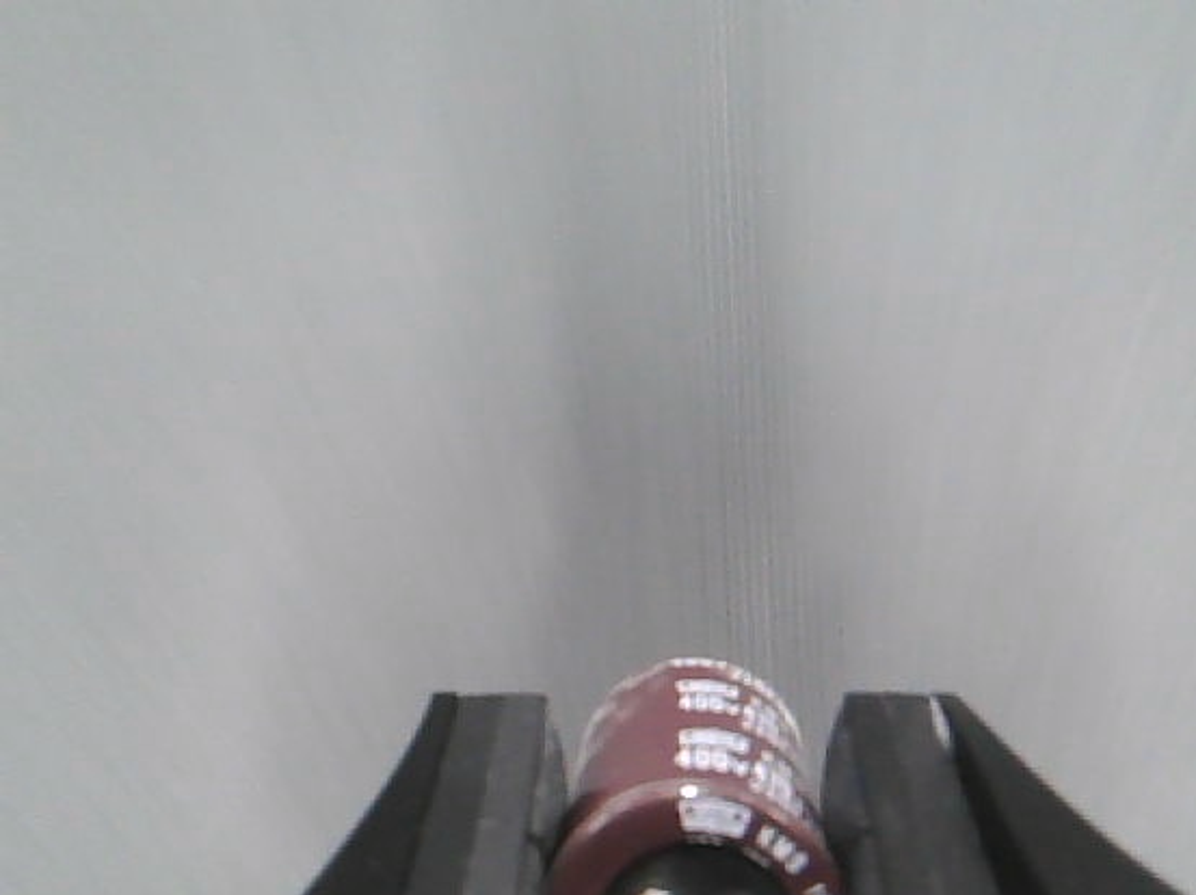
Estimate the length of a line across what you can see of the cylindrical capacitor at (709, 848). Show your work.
Physical size ≈ 2.4 cm
Opposite edges: (561, 848), (827, 848)
Apparent size = 827 − 561 = 266 px
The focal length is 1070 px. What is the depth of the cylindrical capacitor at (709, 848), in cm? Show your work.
Distance = focal length × physical size / apparent size = 1070 × 2.4 / 266 = 9.7 cm
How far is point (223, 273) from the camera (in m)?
0.239
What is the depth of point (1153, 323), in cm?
23.9
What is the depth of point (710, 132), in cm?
24.4
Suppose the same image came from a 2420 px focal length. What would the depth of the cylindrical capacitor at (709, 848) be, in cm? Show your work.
Distance = focal length × physical size / apparent size = 2420 × 2.4 / 266 = 21.8 cm
